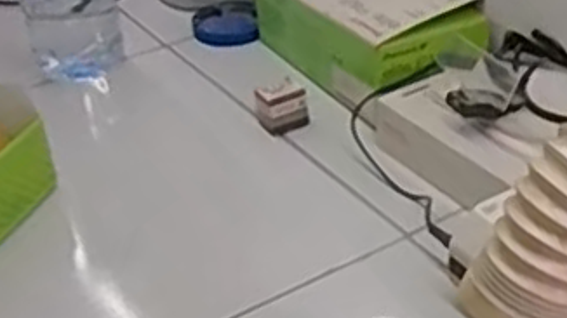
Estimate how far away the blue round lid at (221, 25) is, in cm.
101.1
